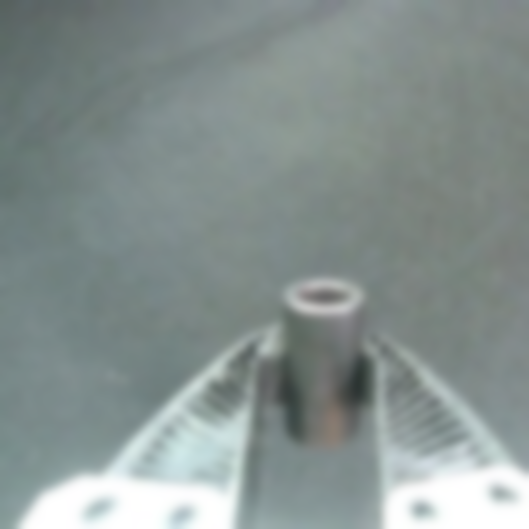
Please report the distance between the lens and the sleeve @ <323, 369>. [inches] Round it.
5
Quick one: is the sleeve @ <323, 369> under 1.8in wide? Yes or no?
yes
